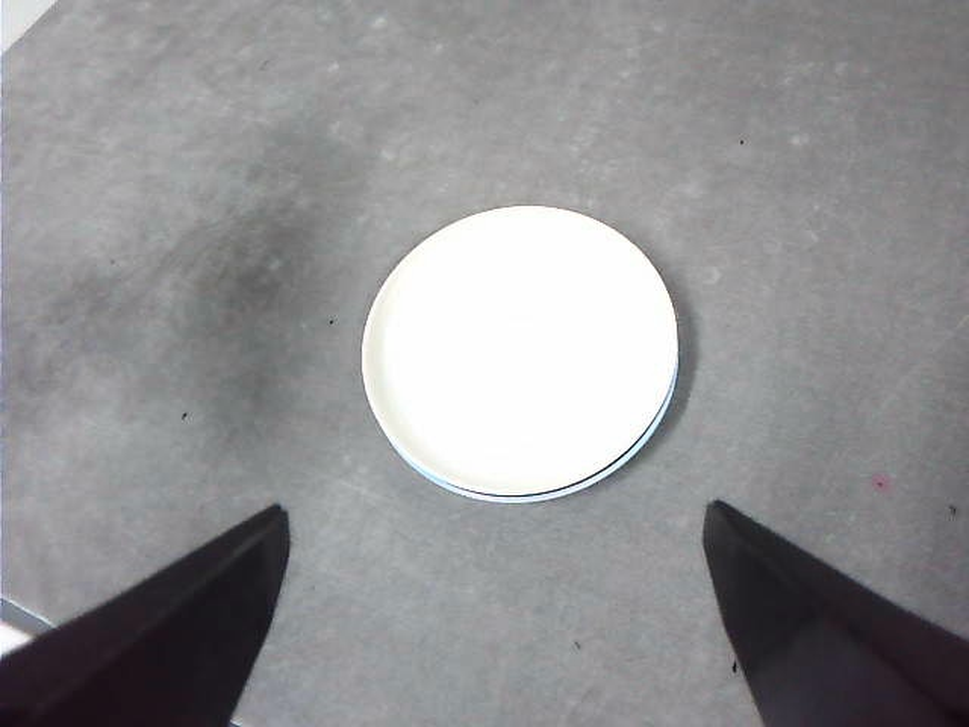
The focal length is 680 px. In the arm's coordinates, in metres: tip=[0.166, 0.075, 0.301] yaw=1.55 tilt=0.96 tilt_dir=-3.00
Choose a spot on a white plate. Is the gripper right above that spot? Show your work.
White plate: pixel (520, 336)
Where the gripper would land: (615, 705)
Error right in the image ≈ -0.044 m
Error up in the image ≈ 0.226 m
Image right, in the arm's axes = (cos(yaw), sin(yaw)) = (cos(1.55), sin(1.55)) = (0.021, 1.000)
Image up, in the arm's axes = (-sin(yaw), cos(yaw)) = (-1.000, 0.021)
Move = error right × image right + error up × image up = -0.044 × (0.021, 1.000) + 0.226 × (-1.000, 0.021) = (-0.227, -0.039) m
New position = tip + move = (0.166, 0.075) + (-0.227, -0.039) = (-0.061, 0.036) m
Distance to move = √((-0.227)² + (-0.039)²) = 0.230 m
Lined up (within 0.02 m)? 0.230 ≥ 0.02, so no
